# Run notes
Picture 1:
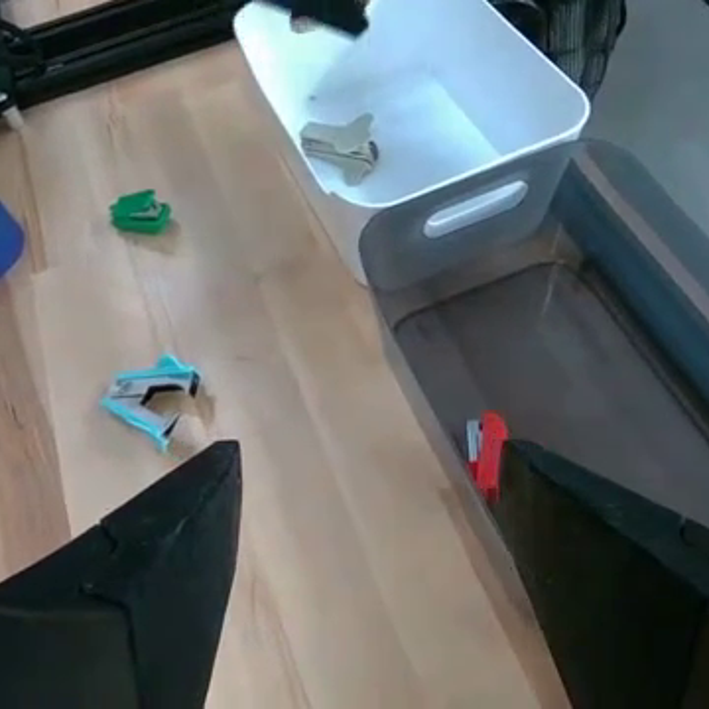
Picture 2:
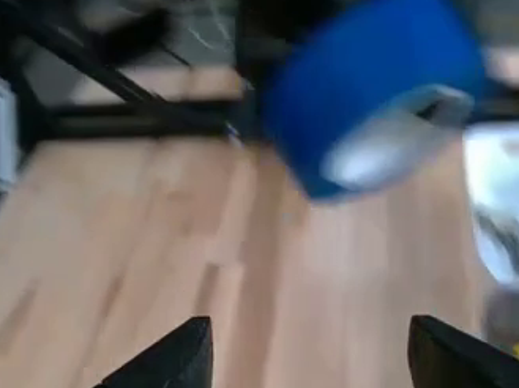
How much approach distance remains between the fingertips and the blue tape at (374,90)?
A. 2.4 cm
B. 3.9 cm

A. 2.4 cm

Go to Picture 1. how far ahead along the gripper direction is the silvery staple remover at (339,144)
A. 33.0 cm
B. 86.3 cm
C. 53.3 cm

A. 33.0 cm

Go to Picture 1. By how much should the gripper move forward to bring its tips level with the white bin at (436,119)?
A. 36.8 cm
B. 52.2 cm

A. 36.8 cm

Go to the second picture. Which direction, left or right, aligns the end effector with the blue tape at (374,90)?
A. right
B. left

A. right

